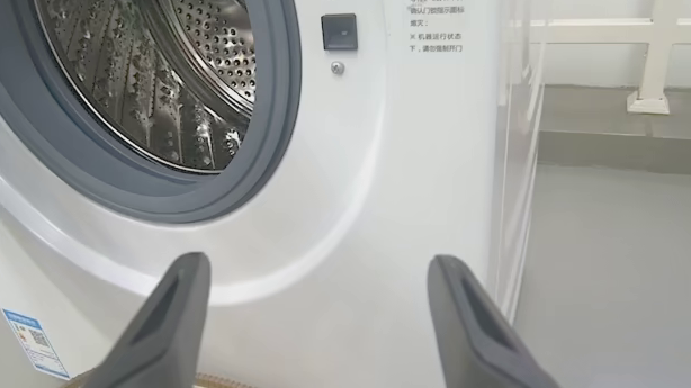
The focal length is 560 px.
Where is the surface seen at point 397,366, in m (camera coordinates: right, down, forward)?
(0.040, 0.133, 0.436)

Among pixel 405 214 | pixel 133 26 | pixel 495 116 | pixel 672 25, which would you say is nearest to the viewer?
pixel 495 116

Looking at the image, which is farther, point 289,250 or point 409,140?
point 289,250

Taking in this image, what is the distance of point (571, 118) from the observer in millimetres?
1048

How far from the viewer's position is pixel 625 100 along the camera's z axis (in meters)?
1.079

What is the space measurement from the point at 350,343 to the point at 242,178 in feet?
0.509

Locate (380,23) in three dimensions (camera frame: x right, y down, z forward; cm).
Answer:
(2.0, -9.7, 31.5)

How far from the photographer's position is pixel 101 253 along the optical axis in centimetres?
53.2

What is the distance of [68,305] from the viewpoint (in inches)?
22.82

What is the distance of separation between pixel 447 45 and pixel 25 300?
56.1cm

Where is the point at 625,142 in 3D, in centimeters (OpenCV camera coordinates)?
(48.3, -9.0, 99.5)

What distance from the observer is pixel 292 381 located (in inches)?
19.56

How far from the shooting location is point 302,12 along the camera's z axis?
0.332m

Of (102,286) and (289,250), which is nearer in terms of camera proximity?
(289,250)

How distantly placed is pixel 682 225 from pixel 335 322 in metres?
0.673

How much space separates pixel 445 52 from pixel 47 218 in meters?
0.434

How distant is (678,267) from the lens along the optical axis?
79.2 cm

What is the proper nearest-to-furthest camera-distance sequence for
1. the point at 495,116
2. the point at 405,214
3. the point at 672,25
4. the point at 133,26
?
the point at 495,116 → the point at 405,214 → the point at 133,26 → the point at 672,25

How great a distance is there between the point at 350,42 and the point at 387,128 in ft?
0.184

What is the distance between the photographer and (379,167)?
0.349m

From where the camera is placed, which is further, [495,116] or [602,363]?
[602,363]

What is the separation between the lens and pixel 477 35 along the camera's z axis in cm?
28.6

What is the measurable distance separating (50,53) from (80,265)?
0.210 m
